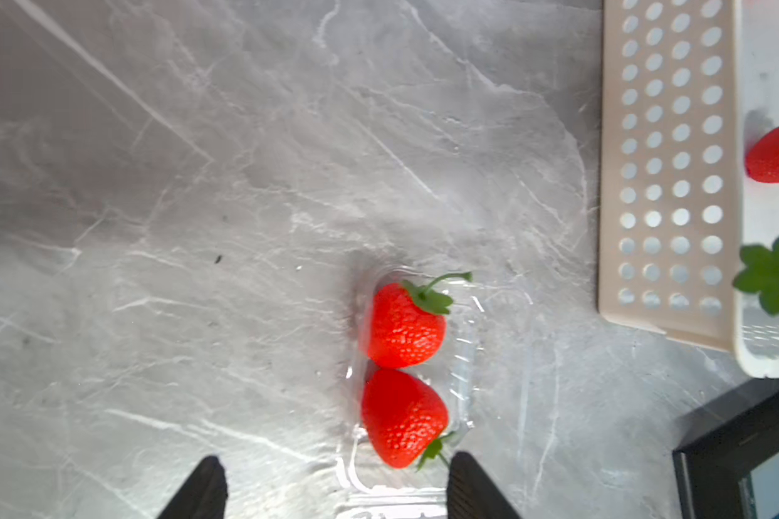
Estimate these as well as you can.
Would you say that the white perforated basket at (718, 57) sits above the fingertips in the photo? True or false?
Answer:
true
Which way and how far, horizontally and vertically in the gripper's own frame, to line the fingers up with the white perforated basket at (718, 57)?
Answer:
right 0.198 metres, up 0.068 metres
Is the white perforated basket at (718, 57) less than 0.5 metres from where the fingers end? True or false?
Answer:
true
